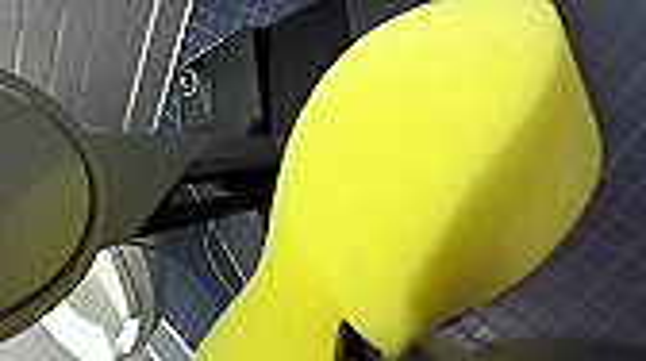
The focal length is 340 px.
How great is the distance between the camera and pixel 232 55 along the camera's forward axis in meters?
0.648

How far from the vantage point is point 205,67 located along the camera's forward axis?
68.6 cm

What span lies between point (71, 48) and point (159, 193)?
1.061 meters

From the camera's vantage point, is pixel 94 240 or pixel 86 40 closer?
pixel 94 240

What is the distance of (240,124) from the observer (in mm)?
643

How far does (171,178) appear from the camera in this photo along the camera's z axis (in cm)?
25.3

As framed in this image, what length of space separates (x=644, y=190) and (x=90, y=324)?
3.596ft

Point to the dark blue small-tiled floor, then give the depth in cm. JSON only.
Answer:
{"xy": [594, 282], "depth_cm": 56.3}

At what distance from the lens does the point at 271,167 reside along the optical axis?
1.190 feet

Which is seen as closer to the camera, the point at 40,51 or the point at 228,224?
the point at 228,224

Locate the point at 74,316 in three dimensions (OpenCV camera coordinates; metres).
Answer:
(-0.562, 0.314, 0.784)

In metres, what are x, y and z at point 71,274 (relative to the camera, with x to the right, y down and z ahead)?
(-0.121, 0.045, 0.166)

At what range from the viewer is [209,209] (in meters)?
0.298

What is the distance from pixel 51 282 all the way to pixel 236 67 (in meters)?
0.553

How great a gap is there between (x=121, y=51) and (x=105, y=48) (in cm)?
4.5

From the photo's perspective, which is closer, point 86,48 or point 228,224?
point 228,224

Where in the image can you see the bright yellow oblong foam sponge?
(432,174)

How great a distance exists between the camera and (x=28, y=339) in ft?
3.430

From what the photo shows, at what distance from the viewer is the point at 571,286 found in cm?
57.8
